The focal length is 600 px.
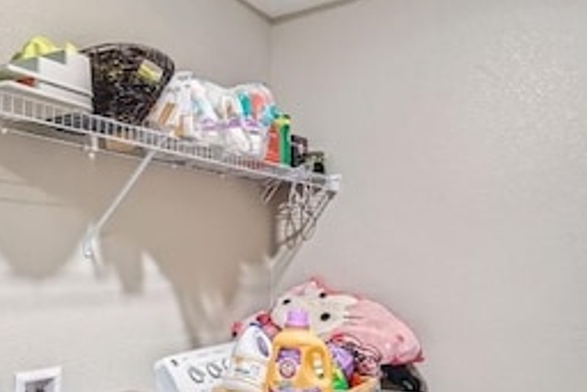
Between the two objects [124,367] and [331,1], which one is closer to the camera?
[124,367]

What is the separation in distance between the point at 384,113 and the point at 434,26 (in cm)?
36

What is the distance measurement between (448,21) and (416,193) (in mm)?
644

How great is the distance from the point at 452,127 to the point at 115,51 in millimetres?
1357

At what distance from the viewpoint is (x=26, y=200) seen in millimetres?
1549

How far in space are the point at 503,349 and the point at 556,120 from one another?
81cm

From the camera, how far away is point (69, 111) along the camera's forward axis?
136 cm

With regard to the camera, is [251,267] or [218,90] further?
[251,267]

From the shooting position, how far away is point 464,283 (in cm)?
226

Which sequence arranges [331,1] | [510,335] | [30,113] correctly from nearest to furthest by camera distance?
[30,113]
[510,335]
[331,1]

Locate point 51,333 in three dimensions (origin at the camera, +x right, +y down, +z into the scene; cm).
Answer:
(-67, 38, 157)

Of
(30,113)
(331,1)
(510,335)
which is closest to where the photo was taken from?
(30,113)

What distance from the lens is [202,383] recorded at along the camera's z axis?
6.14ft

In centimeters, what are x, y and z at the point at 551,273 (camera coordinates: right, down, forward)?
(86, 28, 212)

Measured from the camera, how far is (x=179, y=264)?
208 cm

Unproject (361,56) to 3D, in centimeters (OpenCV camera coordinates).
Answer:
(26, -55, 255)

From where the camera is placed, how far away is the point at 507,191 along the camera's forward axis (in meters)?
2.22

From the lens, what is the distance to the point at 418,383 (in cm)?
226

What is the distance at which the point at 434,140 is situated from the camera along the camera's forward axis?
2366 mm

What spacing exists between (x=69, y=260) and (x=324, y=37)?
4.93ft

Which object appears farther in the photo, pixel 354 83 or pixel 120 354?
pixel 354 83

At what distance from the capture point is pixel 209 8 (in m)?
2.36

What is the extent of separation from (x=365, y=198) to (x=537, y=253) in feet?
2.17
